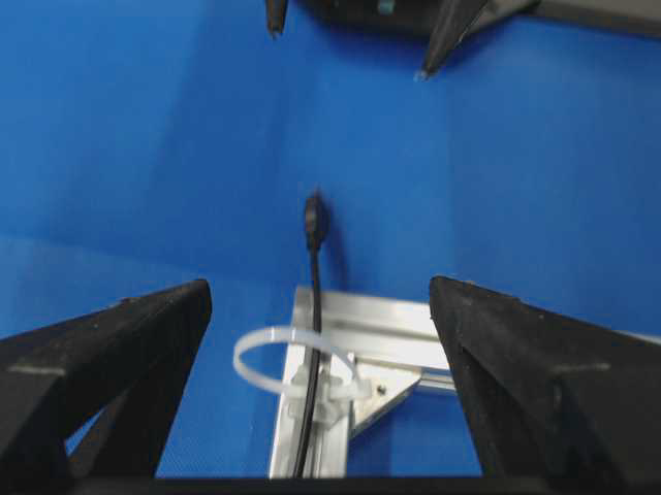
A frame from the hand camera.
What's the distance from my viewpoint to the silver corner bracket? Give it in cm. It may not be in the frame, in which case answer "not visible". about 27.4 centimeters
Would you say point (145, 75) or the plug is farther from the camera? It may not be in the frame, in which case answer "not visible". point (145, 75)
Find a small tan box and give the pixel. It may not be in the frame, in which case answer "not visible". not visible
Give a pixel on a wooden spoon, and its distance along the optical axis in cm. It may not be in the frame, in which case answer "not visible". not visible
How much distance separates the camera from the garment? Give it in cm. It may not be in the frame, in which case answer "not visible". not visible
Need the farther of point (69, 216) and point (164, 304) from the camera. point (69, 216)
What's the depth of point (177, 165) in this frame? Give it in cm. about 35.9 centimeters
